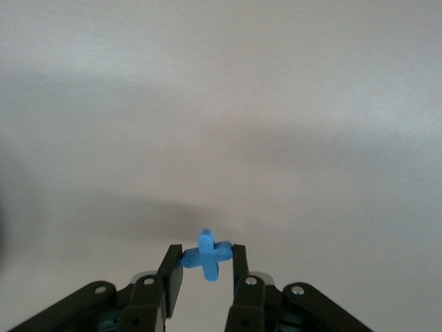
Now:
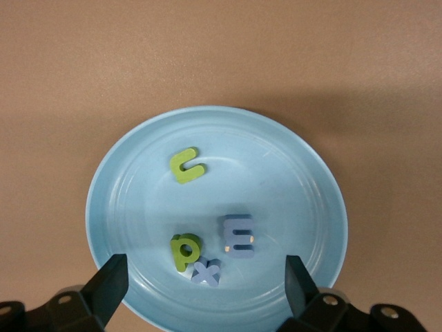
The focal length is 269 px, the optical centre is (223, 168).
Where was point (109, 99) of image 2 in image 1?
out of view
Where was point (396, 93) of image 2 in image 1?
[50, 122]
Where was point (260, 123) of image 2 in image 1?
out of view
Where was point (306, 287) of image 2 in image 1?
on the gripper
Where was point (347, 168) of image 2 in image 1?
[8, 185]
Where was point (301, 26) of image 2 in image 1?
out of view
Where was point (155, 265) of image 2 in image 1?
out of view
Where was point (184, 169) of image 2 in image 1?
out of view
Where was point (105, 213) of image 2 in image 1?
out of view
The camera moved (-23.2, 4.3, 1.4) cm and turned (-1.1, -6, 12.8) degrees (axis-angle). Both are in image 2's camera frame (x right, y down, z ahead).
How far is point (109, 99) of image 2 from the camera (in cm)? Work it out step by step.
Same point in image 1: out of view, so can't triangulate
Depth ≈ 20.9 cm
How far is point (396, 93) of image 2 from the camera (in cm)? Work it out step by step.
Same point in image 1: (50, 122)
Lens distortion: small
With the camera's turn undone = (50, 122) rotated by (1.1, 6, -12.8) degrees = (81, 154)
Shift in x = 81 − 396 = -315 px
Pixels from centre = 81 − 223 = -142 px
Depth = (focal length × move right − pixels from centre × move ahead) / shift = (269 × (-23.2) − (-142) × 1.4) / (-315) = (-6240.8 − (-198.8)) / (-315) = -6042 / (-315) = 19.2 cm
